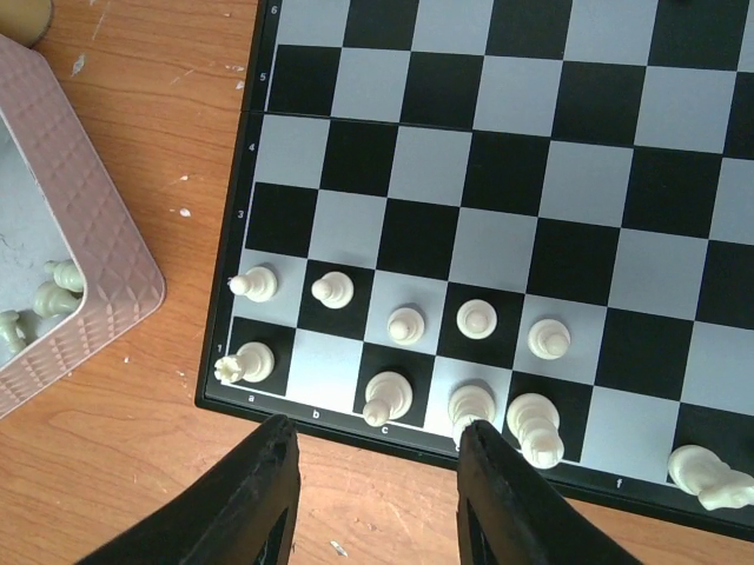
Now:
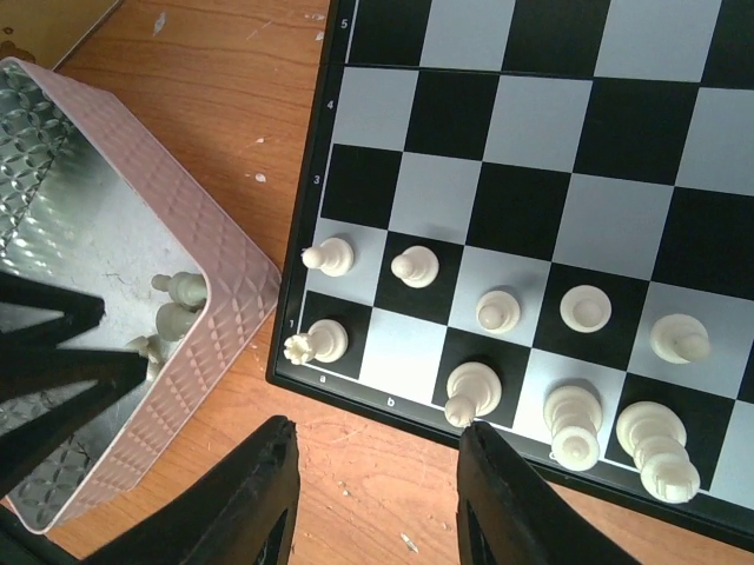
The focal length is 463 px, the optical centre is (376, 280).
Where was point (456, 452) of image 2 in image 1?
[377, 456]
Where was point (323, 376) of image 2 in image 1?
[251, 395]
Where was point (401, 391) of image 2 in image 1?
[325, 403]
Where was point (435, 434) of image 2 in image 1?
[359, 441]
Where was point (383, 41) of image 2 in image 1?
[298, 94]
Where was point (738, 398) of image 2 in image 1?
[595, 384]
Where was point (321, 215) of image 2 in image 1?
[245, 247]
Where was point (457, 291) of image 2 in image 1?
[371, 310]
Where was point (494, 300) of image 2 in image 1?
[402, 316]
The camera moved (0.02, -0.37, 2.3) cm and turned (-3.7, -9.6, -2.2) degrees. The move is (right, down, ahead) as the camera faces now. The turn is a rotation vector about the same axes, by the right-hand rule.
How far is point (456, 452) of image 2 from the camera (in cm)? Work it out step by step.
Same point in image 1: (377, 456)
Lens distortion: small
Without the rotation = (377, 456) rotated by (3.7, 9.6, 2.2) degrees = (448, 426)
Disparity in y = 426 - 452 = -26 px
Pixels from centre = 426 - 280 = 146 px
Depth = (focal length * move down - pixels from centre * move ahead) / disparity = (463 * (-0.37) - 146 * 2.3) / (-26) = (-171.31 - 335.8) / (-26) = -507.11 / (-26) = 19.5 cm
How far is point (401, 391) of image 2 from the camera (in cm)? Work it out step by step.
Same point in image 1: (325, 403)
Lens distortion: small
Without the rotation = (325, 403) rotated by (3.7, 9.6, 2.2) degrees = (399, 370)
Disparity in y = 370 - 391 = -21 px
Pixels from centre = 370 - 280 = 90 px
Depth = (focal length * move down - pixels from centre * move ahead) / disparity = (463 * (-0.37) - 90 * 2.3) / (-21) = (-171.31 - 207) / (-21) = -378.31 / (-21) = 18.0 cm
